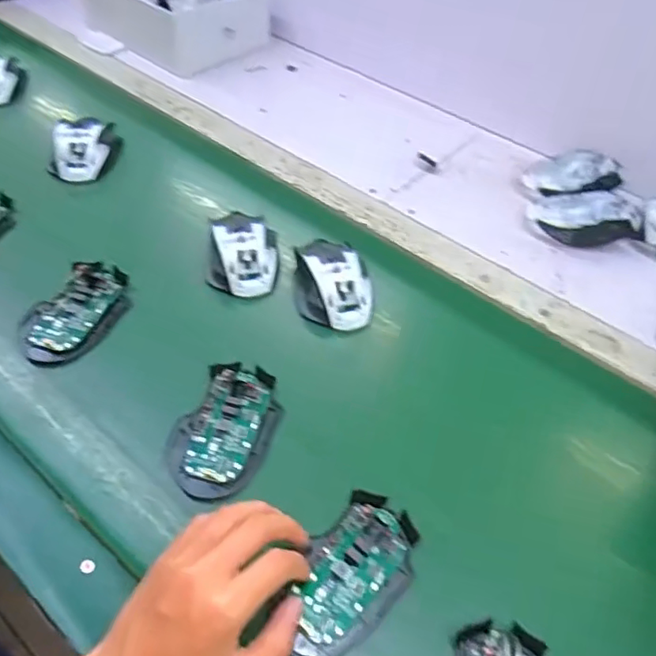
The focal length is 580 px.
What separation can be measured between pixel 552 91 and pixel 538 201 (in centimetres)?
95.1

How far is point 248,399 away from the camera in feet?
1.57

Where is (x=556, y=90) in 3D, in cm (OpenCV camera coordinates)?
(56.9, -59.3, 146.0)

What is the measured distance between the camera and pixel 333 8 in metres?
1.47

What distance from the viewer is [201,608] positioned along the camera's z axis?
31.6 cm

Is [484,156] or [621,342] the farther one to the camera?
[484,156]

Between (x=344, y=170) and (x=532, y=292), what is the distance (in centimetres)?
28.4

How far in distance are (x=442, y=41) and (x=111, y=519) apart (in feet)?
4.77

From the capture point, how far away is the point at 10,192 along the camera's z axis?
637mm

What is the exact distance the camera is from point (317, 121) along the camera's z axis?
814 millimetres

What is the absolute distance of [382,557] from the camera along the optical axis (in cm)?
40.1

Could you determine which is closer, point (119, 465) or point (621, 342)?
point (119, 465)

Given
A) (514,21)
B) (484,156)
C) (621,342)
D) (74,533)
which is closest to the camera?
(74,533)

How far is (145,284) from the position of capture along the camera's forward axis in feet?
1.86

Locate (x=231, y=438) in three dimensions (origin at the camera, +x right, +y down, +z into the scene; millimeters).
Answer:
(-75, 86, 456)

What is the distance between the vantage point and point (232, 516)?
1.194 feet

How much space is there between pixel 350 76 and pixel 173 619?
800 millimetres

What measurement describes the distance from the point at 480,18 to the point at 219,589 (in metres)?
1.53

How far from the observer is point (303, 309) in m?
0.56

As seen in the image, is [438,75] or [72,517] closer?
[72,517]

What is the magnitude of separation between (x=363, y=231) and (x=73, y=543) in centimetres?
41.8

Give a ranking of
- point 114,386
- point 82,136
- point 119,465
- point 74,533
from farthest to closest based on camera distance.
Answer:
point 82,136
point 114,386
point 119,465
point 74,533

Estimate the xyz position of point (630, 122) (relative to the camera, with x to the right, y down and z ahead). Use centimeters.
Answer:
(71.2, -48.3, 137.7)
